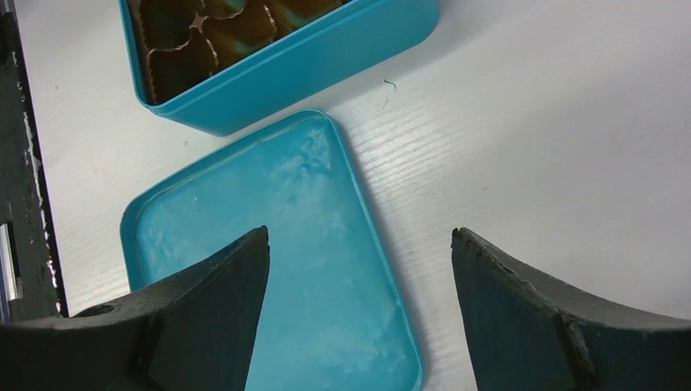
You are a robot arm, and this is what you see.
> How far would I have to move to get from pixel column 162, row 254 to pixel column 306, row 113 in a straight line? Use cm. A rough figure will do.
Close to 15 centimeters.
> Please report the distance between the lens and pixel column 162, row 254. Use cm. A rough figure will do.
It's 30 centimeters away.
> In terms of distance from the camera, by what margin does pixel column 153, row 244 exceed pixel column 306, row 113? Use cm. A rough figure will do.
It's 4 centimeters farther away.
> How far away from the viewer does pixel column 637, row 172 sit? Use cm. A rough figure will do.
It's 19 centimeters away.
